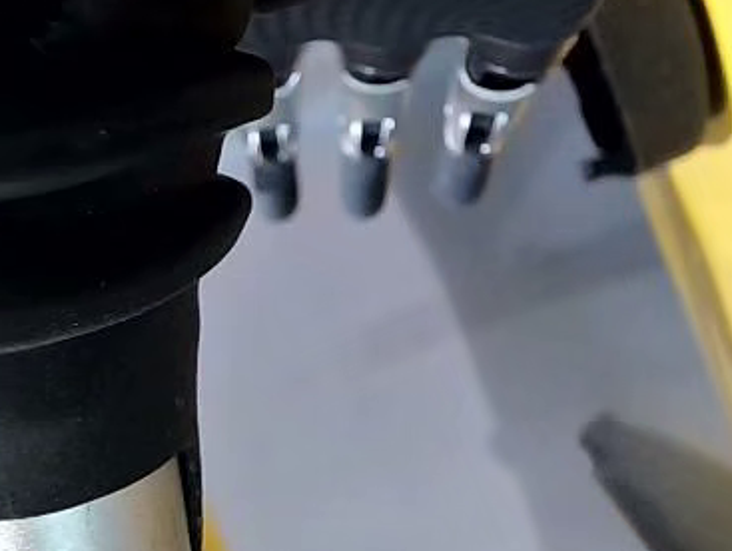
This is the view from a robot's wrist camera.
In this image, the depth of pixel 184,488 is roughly 0.085 m.
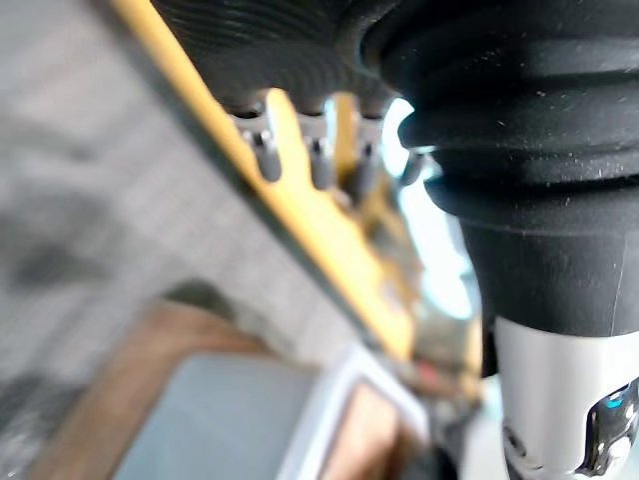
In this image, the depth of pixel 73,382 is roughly 0.487 m.
